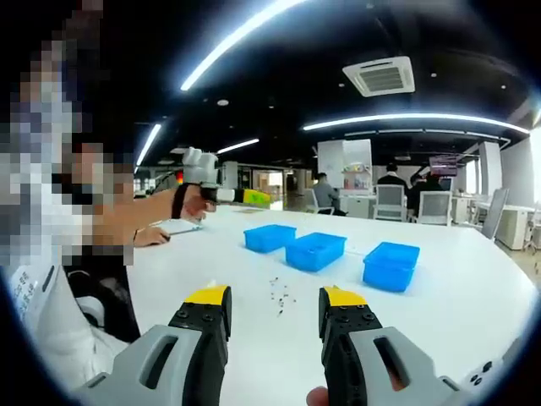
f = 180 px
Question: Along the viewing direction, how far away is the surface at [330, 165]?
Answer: Close to 451.2 cm.

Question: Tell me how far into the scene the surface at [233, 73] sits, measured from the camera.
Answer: Approximately 210.5 cm.

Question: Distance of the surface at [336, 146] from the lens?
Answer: About 444.5 cm from the camera.

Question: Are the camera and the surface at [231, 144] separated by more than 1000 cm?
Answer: no

